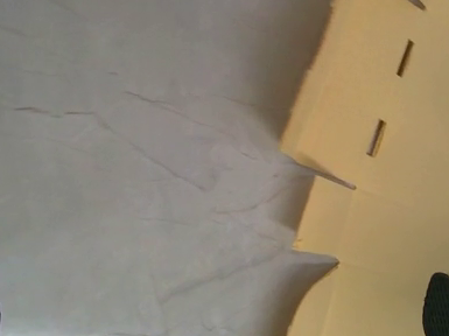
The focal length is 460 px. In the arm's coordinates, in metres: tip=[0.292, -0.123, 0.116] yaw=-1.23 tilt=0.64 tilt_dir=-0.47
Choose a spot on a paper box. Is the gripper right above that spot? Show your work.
Paper box: at (446, 134)
Spot straight below the gripper: (88, 209)
Offset right in the image ≈ 0.211 m
Offset up in the image ≈ 0.023 m
Image right, in the arm's axes = (cos(yaw), sin(yaw)) = (cos(-1.23), sin(-1.23)) = (0.334, -0.942)
Image up, in the arm's axes = (-sin(yaw), cos(yaw)) = (0.942, 0.334)
Move = offset right × image right + offset up × image up = 0.211 × (0.334, -0.942) + 0.023 × (0.942, 0.334) = (0.092, -0.191) m
New position = tip + move = (0.292, -0.123) + (0.092, -0.191) = (0.384, -0.314) m
Length of the move = √(0.092² + (-0.191)²) = 0.212 m
Lined up (within 0.02 m)? 0.212 ≥ 0.02, so no
